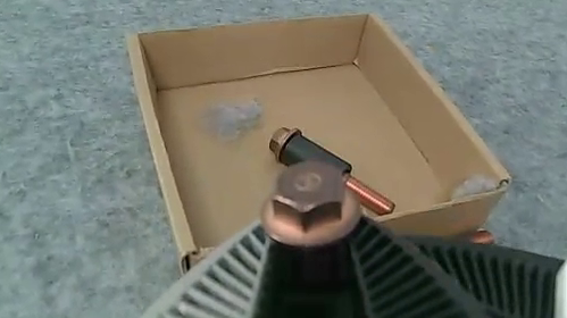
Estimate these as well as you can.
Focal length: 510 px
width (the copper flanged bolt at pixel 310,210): 1.7cm
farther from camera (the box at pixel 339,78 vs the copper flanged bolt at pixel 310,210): the box
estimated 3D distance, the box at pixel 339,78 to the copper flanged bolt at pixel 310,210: 24.5cm
